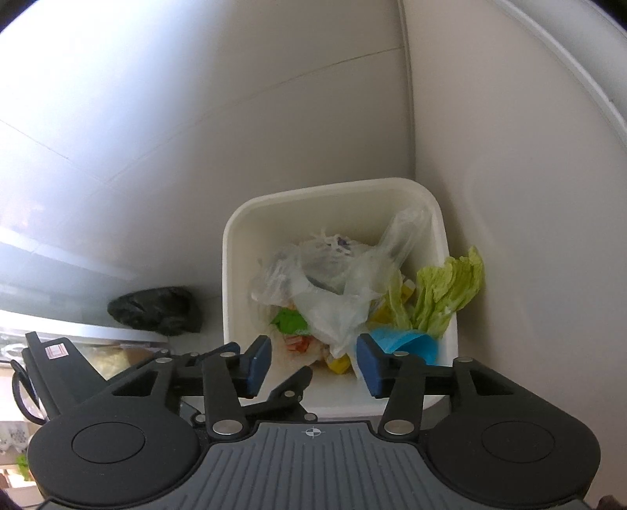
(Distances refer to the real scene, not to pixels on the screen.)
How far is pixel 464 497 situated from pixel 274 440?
3.9 centimetres

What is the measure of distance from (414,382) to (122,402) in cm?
7.8

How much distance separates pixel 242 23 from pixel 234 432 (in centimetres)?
25.2

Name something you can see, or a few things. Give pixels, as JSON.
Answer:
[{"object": "floor", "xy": [210, 321]}]

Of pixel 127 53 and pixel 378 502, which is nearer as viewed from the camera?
pixel 378 502

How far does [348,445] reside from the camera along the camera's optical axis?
0.164ft

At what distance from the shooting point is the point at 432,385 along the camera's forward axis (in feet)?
0.253

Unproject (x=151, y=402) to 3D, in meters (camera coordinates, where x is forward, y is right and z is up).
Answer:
(0.058, -0.040, -0.033)

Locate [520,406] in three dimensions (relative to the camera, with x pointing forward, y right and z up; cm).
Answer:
(5.2, 5.1, -3.4)

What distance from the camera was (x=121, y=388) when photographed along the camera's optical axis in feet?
0.211

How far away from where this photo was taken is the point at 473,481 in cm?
3.5

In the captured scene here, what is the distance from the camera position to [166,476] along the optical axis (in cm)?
3.7

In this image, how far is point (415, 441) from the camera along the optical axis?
51 millimetres

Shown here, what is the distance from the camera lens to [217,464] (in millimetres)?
43

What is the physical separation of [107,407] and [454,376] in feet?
0.312

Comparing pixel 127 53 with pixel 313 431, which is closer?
pixel 313 431

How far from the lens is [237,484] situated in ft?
0.127

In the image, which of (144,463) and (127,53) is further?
(127,53)
